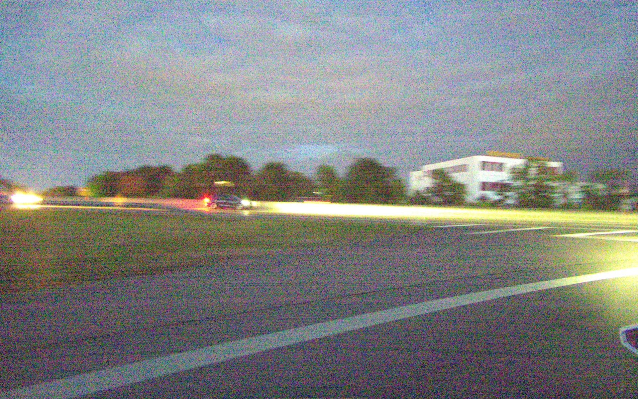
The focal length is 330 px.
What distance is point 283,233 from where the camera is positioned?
1059 cm

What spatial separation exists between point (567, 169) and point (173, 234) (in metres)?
64.3

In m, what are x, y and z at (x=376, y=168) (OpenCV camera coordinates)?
(9.70, -5.72, 57.32)

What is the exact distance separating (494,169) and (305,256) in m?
81.7

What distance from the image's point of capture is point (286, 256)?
715 centimetres

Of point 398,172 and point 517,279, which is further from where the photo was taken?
point 398,172

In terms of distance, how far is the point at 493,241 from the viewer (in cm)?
1135

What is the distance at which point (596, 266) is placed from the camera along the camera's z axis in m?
7.29

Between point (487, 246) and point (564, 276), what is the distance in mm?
3758

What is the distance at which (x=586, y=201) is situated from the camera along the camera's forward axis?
166ft

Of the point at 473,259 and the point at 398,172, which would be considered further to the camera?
the point at 398,172

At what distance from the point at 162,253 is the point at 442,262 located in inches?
231

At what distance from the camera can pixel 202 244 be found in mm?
8012

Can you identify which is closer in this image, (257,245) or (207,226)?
(257,245)

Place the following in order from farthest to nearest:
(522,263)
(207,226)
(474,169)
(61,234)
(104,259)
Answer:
1. (474,169)
2. (207,226)
3. (61,234)
4. (522,263)
5. (104,259)

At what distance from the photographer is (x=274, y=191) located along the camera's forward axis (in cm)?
6165

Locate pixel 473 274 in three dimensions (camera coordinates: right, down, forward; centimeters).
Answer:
(281, 129, 606)

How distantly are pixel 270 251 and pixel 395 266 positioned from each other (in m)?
2.86

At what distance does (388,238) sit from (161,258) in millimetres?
7237

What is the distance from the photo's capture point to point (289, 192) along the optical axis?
205ft

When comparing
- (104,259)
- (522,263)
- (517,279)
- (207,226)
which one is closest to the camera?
(517,279)

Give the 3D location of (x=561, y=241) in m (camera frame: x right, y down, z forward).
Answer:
(8.74, 1.37, 11.92)

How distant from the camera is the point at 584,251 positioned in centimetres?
933
